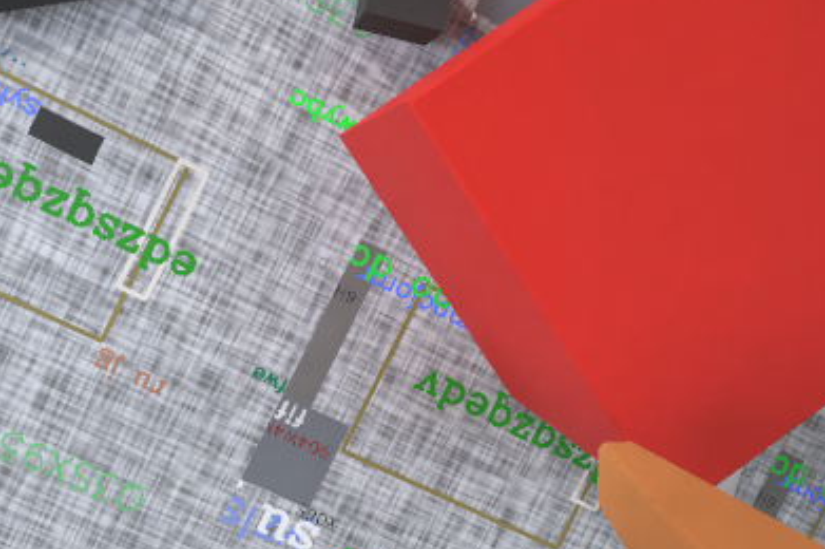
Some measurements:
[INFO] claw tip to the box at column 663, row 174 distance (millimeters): 95
